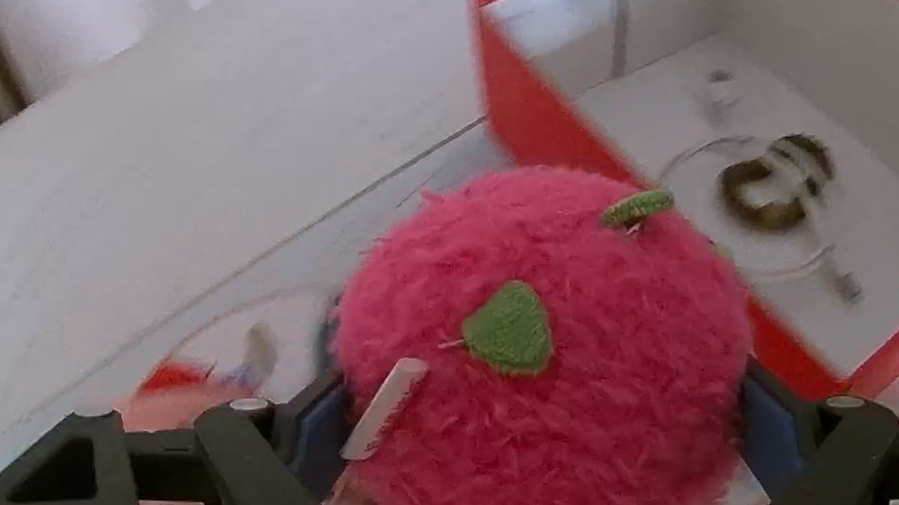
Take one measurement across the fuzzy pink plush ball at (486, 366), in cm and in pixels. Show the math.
Actual span ≈ 7.2 cm
Edges: (341, 366), (744, 366)
Span in the image = 744 − 341 = 403 px
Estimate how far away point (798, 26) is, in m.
0.44
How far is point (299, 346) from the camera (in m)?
0.36
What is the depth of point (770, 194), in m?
0.41
